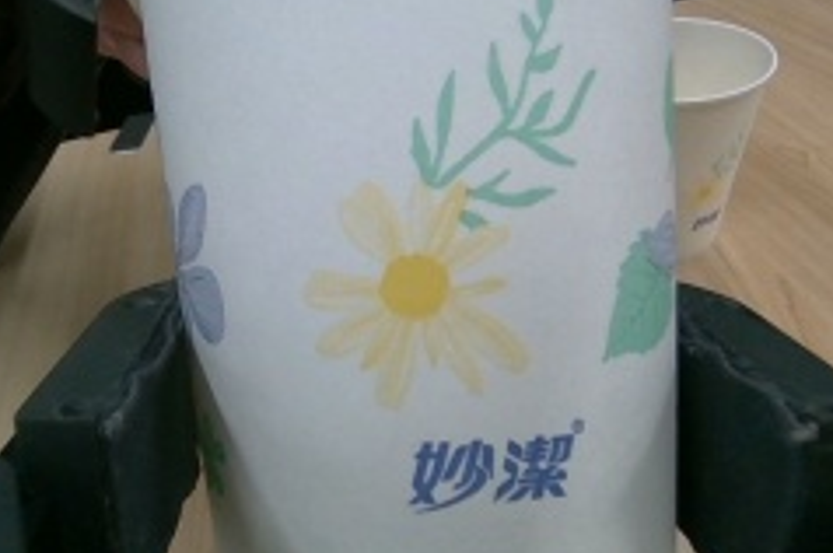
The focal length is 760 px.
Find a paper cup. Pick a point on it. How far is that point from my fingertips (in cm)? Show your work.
Where the fingertips would meet: at (414, 351), depth ≈ 11.2 cm
Paper cup: at (411, 22), depth ≈ 6.6 cm
Ahead = object depth - fingertip depth = 6.6 - 11.2 = -4.6 cm
Right of the fingertips ≈ -0.4 cm
Down from the fingertips ≈ -3.2 cm
Straight-line distance = √(ahead² + right² + down²) = √((-4.6)² + (-0.4)² + (-3.2)²) = 5.6 cm
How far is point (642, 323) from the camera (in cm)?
7.6
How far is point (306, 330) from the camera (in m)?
0.072
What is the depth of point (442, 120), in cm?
6.7
